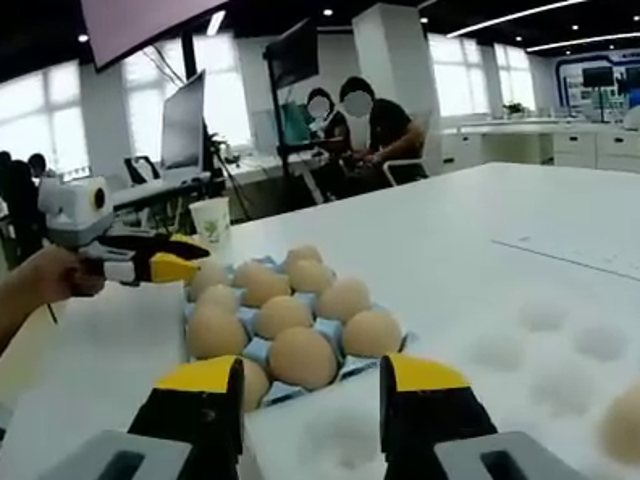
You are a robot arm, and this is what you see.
pixel (236, 241) distance from lens ... 2.0 feet
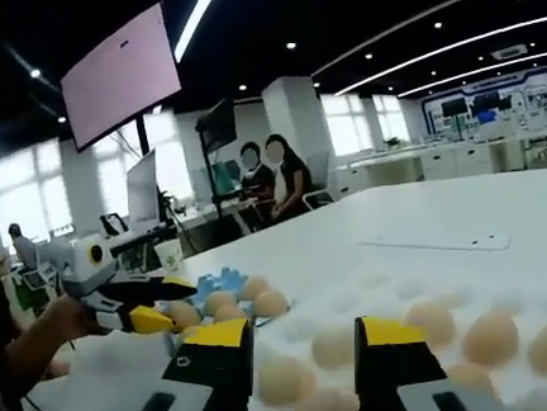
pixel (153, 239) distance from lens ... 2.5 feet
